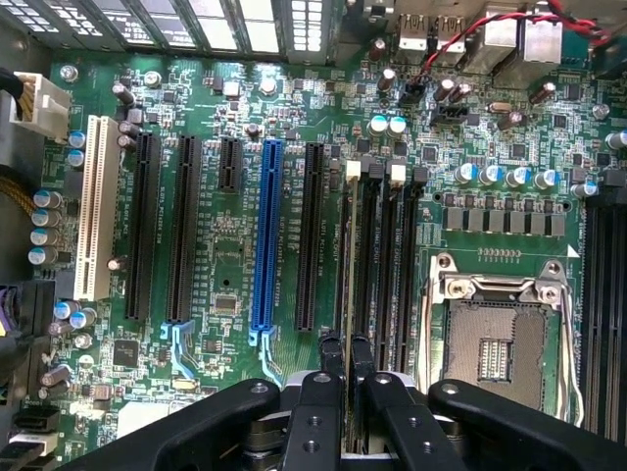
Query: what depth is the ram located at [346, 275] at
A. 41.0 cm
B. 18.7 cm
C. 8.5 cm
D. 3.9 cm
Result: B
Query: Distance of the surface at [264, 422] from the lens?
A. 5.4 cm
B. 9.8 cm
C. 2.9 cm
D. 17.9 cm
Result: B
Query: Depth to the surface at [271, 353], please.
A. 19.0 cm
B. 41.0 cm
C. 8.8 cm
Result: A
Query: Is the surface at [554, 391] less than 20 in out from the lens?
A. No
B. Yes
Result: B
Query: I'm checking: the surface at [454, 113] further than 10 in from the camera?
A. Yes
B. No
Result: B
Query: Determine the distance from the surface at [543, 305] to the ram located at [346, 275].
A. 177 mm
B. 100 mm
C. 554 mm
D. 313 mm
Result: B
